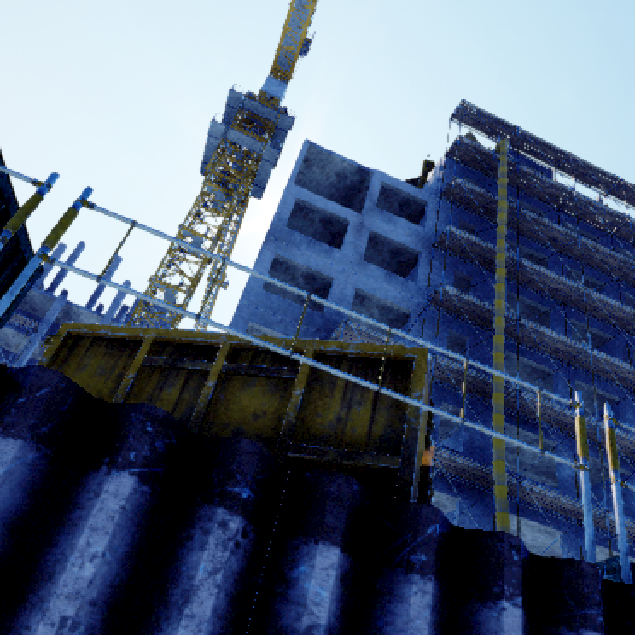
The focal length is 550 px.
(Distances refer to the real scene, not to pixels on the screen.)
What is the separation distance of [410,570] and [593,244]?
107ft

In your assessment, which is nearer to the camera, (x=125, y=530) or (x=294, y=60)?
(x=125, y=530)

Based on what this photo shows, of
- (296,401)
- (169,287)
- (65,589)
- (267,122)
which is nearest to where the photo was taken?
(65,589)

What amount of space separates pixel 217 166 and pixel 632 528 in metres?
36.5

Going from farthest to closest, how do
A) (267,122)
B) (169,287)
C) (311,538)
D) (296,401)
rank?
1. (267,122)
2. (169,287)
3. (296,401)
4. (311,538)

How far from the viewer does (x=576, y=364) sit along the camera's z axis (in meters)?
26.9

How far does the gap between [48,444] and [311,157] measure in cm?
2968

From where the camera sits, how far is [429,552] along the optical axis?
8.86 ft

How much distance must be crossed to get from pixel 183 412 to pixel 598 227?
36172 millimetres

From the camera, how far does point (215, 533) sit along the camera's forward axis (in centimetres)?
242

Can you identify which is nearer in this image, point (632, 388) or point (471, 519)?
point (471, 519)

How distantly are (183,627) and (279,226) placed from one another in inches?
951

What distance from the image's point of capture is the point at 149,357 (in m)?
5.06

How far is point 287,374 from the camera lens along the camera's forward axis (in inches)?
183

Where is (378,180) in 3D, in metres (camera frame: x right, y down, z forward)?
(3.35, -7.51, 30.05)

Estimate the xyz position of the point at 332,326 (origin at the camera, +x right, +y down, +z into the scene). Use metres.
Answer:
(0.65, 0.42, 23.54)

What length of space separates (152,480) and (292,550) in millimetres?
735

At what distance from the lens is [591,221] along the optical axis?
3446cm

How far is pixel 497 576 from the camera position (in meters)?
2.78

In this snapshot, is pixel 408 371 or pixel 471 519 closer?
pixel 408 371

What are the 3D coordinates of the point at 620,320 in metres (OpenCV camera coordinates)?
(16.52, 0.16, 29.47)

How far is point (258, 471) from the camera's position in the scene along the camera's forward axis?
105 inches

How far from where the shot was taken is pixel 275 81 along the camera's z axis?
168ft
